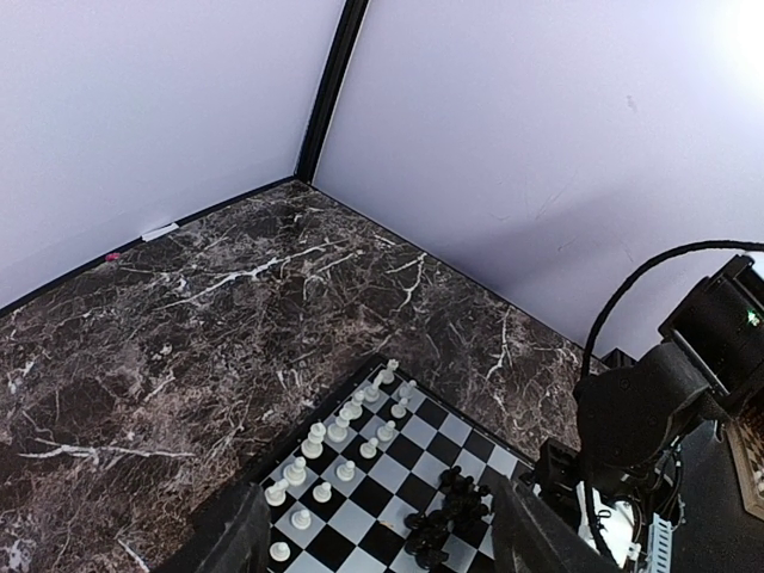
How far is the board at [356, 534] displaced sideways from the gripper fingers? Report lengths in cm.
1.6 centimeters left.
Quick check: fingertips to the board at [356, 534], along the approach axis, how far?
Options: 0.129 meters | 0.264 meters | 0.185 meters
0.129 meters
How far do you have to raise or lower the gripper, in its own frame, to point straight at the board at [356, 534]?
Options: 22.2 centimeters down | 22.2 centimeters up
22.2 centimeters down
